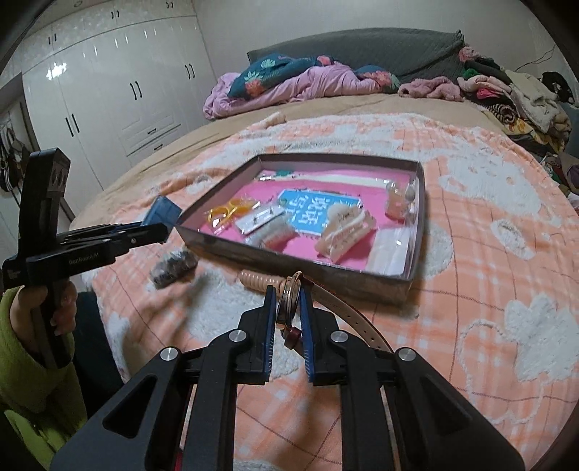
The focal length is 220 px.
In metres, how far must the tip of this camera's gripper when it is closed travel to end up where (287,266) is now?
0.074

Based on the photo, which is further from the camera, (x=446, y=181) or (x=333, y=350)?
(x=446, y=181)

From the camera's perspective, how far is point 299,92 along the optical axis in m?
1.312

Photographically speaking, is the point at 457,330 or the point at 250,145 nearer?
the point at 457,330

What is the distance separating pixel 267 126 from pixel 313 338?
2.757 ft

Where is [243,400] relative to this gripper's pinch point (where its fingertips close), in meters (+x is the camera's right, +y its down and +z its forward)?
(-0.037, 0.094, 0.012)

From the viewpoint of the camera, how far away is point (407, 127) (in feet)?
1.723

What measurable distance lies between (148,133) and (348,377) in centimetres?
261.6

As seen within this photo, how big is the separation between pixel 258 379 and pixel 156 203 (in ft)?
0.655

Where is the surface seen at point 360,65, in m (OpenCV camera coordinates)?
(0.632, -1.488, 1.406)

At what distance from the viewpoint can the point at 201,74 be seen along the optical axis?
2135 millimetres

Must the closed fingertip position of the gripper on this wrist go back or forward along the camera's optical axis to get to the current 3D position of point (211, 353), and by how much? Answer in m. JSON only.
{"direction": "back", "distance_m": 0.067}

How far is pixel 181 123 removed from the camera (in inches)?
84.74

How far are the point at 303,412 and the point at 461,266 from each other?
0.644 ft

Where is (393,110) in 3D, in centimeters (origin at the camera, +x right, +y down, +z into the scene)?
(43.9, -53.0, 73.3)

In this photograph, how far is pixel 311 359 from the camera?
6.6cm

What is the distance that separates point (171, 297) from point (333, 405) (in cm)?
22.0

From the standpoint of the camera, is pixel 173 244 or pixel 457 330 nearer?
pixel 457 330

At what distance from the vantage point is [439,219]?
0.746 ft

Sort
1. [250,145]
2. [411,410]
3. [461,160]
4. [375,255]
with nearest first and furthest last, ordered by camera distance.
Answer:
1. [411,410]
2. [375,255]
3. [461,160]
4. [250,145]

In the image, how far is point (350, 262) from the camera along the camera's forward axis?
21.8 centimetres

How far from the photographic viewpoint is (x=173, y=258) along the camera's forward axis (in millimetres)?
253

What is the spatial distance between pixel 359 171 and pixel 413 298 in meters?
0.235

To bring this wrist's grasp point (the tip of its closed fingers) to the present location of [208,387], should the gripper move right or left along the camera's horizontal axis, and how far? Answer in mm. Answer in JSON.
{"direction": "left", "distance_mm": 23}

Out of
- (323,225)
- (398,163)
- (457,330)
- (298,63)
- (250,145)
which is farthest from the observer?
(298,63)

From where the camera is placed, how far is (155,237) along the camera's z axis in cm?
18.5

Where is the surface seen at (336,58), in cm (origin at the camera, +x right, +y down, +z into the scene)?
(43.2, -160.1, 147.0)
